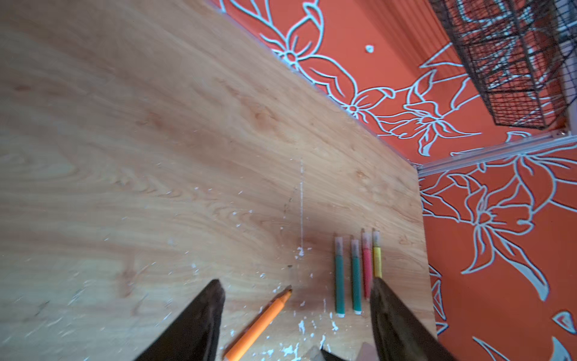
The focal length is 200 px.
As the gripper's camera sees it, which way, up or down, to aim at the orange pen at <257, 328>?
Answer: Camera frame says down.
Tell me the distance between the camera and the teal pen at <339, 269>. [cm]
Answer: Around 40.2 centimetres.
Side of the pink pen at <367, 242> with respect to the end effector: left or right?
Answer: Should be right.
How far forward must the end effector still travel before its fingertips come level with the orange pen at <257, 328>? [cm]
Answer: The orange pen at <257, 328>: 9.9 centimetres.
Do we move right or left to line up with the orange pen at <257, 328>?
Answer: I'd say left.
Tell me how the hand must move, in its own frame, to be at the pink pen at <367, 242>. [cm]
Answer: Move the gripper 17.8 centimetres right, 25.9 centimetres down and 29.2 centimetres forward.
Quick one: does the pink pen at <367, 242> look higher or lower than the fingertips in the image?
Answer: The pink pen at <367, 242> is higher in the image.
